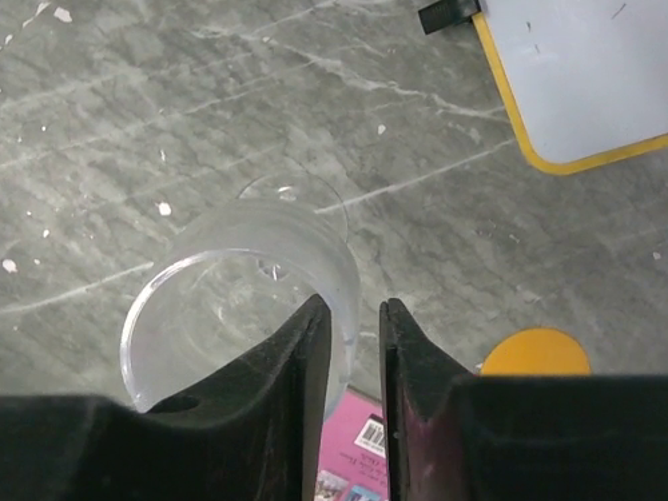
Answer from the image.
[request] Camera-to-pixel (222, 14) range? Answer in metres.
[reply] Maybe 0.282 metres.
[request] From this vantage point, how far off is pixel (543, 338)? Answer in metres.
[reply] Around 0.324 metres.
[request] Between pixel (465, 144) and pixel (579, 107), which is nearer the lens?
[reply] I'd say pixel (579, 107).
